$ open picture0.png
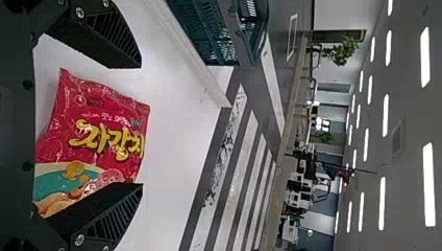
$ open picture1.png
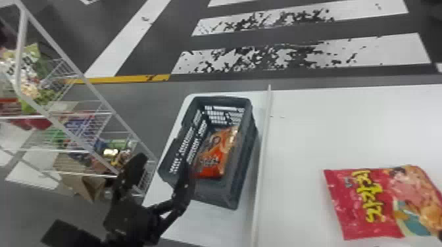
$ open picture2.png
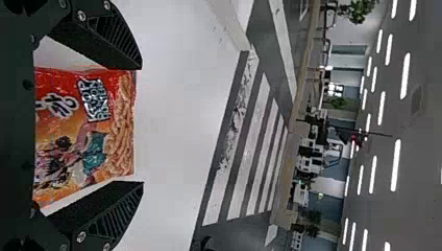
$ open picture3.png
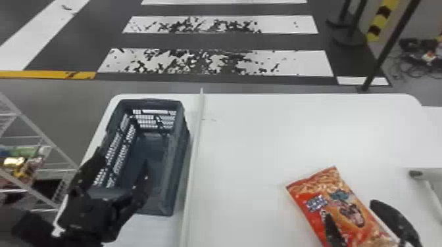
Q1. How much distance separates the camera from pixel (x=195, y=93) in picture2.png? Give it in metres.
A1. about 0.55 meters

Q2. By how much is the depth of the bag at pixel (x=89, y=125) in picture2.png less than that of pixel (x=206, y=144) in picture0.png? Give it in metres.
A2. 0.48 meters

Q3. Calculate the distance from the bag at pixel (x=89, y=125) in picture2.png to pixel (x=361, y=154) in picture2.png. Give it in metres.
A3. about 11.88 meters

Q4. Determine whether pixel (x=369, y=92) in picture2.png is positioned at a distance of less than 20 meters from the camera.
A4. yes

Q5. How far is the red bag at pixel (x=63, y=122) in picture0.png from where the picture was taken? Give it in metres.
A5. about 0.30 meters

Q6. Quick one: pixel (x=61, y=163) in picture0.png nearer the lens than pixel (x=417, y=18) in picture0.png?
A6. yes

